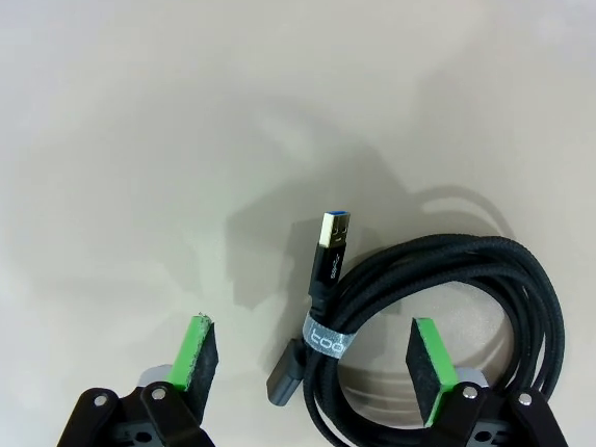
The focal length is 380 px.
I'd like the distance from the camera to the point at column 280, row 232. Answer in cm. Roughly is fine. 16 cm
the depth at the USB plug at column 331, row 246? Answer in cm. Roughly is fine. 14 cm
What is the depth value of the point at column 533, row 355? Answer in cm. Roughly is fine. 15 cm
